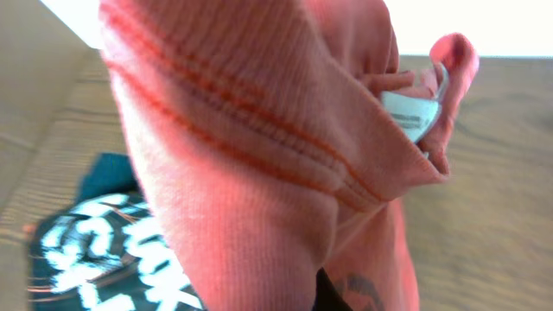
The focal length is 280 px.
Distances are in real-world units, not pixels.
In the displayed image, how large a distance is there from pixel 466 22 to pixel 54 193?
607 millimetres

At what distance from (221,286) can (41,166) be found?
527 mm

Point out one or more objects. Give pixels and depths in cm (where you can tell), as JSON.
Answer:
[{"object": "black printed shirt", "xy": [112, 250], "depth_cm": 22.3}, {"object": "neck label", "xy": [410, 112]}]

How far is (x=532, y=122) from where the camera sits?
330 mm

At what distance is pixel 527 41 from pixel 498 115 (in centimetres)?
9.7

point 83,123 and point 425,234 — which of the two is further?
point 83,123

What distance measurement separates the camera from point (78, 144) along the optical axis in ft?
1.46

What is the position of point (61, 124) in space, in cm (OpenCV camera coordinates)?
(-36.6, -5.3, 46.8)

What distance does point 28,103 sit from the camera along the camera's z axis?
17.68 inches

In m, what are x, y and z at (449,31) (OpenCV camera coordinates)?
(0.214, -0.156, 0.347)

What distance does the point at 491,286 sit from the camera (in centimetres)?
27.5

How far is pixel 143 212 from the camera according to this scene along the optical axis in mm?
243

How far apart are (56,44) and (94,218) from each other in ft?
1.27

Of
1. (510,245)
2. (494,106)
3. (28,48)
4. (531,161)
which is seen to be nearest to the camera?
(510,245)

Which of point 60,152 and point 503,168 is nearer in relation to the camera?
point 503,168

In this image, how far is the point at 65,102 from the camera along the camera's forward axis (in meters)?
0.49

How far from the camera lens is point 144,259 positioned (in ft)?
0.72

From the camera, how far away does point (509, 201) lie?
0.988 feet
